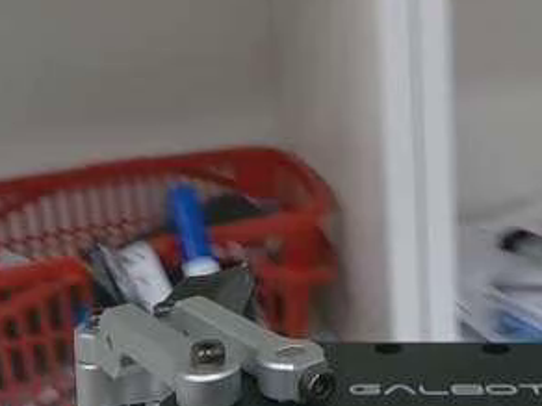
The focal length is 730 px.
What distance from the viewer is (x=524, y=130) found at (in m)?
0.640

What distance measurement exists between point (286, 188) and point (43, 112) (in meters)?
0.182

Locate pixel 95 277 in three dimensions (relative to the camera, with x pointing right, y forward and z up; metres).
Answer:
(-0.084, 0.382, -0.035)

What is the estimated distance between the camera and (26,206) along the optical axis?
21.80 inches

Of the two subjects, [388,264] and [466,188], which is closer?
[388,264]

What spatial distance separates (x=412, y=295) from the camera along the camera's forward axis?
0.386 m

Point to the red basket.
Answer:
(26, 254)

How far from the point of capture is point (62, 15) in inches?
20.88

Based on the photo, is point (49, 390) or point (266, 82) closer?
point (49, 390)

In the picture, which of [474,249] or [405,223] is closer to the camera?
[405,223]

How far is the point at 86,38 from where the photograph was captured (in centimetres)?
53.8

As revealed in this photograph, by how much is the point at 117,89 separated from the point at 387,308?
0.272 m

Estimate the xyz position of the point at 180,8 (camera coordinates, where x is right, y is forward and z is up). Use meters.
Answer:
(-0.066, 0.546, 0.145)

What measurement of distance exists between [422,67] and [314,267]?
0.494ft

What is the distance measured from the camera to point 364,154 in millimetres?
401

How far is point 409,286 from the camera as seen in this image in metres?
0.384

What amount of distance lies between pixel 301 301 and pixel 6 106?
0.257 m

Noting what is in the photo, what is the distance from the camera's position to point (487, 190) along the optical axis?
0.649 metres
